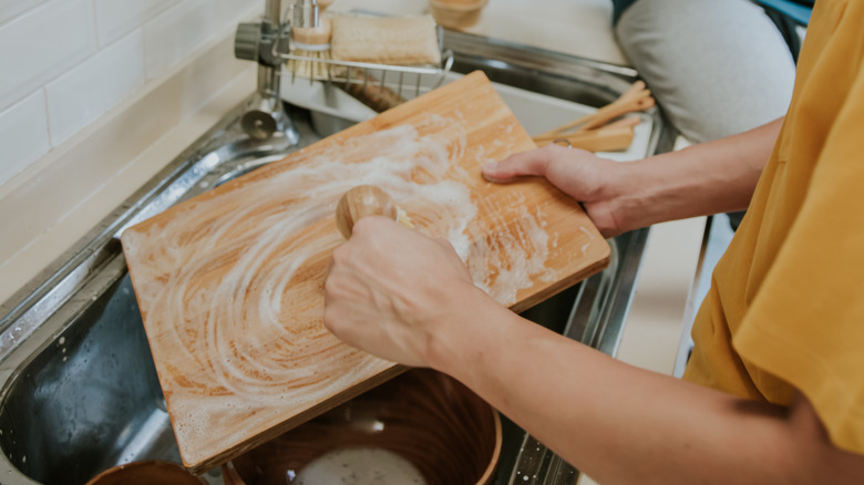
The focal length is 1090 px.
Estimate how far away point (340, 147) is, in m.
1.105
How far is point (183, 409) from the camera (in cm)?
90.5
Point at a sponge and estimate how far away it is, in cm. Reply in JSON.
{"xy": [386, 40], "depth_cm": 125.9}
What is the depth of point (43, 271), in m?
1.051
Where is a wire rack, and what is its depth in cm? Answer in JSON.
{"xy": [364, 69], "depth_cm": 128.3}
